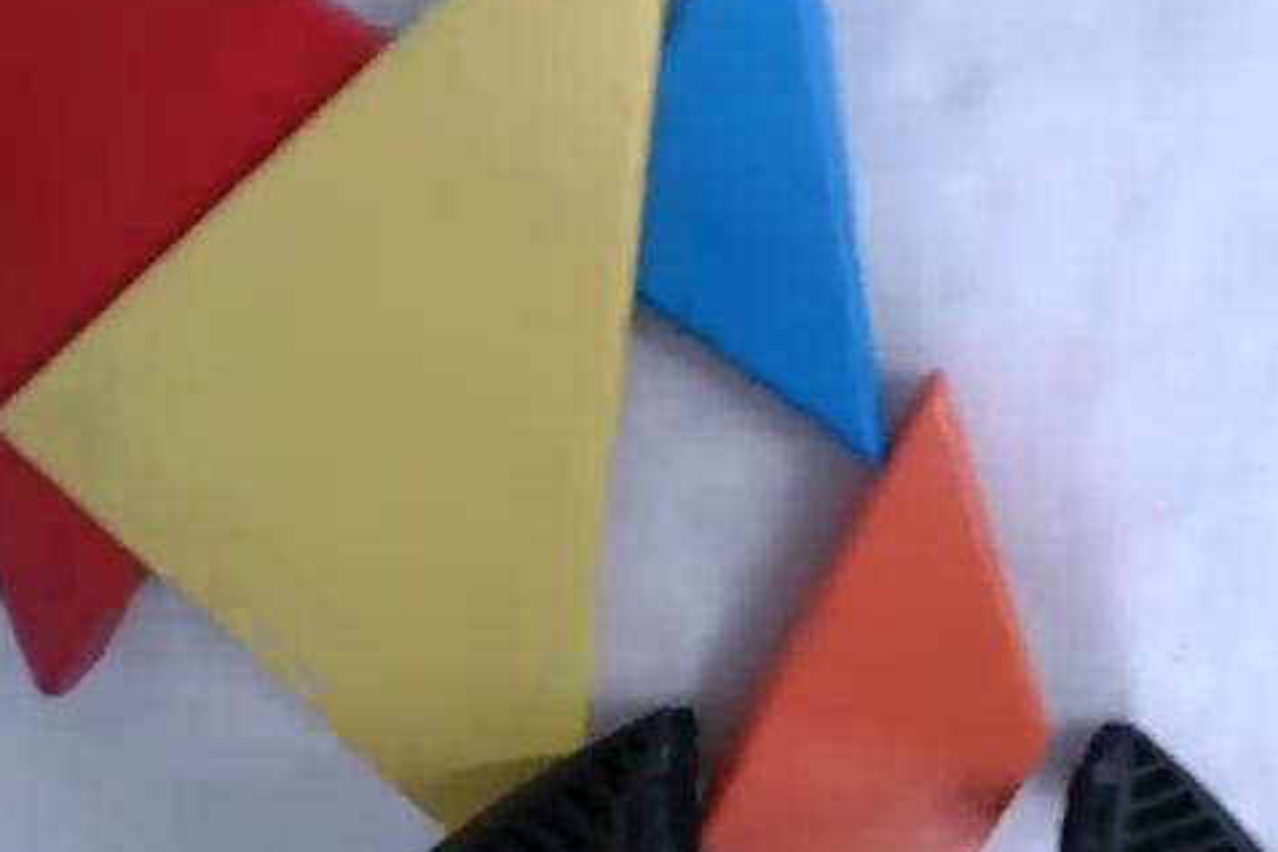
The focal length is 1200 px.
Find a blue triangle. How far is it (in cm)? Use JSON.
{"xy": [764, 178], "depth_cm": 9.1}
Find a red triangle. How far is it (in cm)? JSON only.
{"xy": [54, 245], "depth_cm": 9.9}
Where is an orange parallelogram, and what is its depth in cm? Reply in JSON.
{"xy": [872, 730], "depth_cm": 10.9}
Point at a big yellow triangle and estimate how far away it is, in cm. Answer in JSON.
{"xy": [405, 435], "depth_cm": 9.9}
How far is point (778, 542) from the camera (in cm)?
11.1
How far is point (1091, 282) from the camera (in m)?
0.100
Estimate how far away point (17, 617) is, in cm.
11.1
